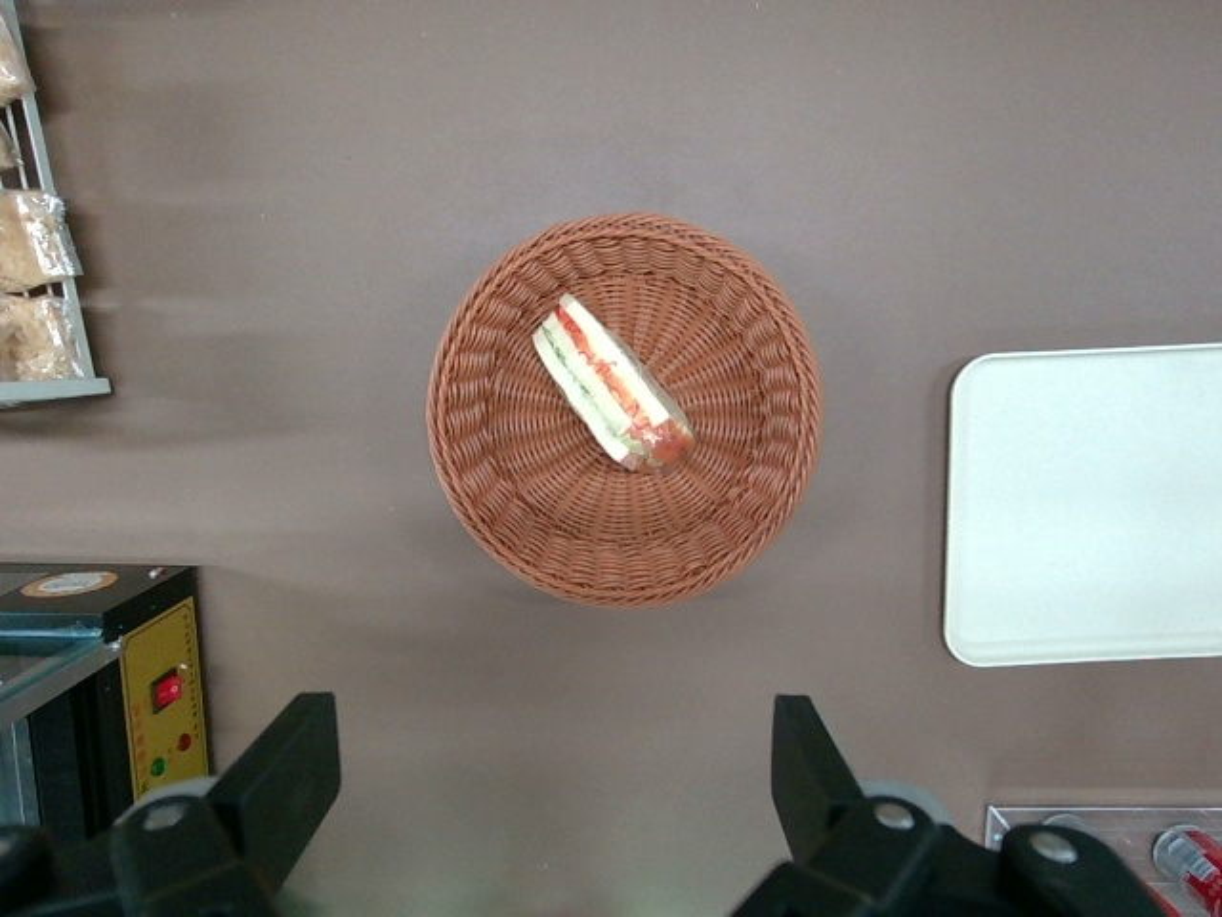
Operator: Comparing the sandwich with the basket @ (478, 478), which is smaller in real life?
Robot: sandwich
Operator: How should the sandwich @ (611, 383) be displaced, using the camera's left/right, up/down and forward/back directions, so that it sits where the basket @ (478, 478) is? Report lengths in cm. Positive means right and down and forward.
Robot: (-10.5, +6.5, +8.5)
